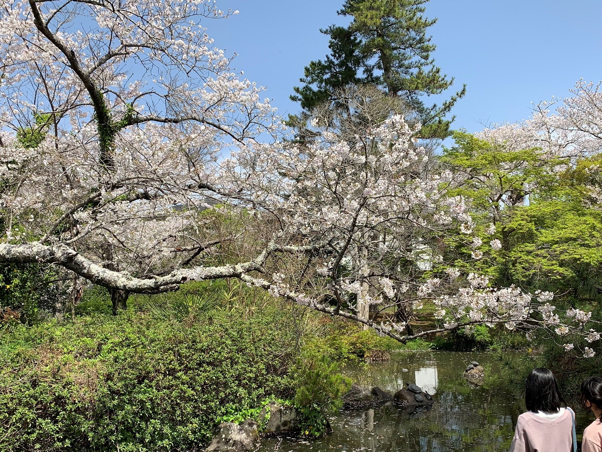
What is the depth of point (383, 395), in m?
6.297
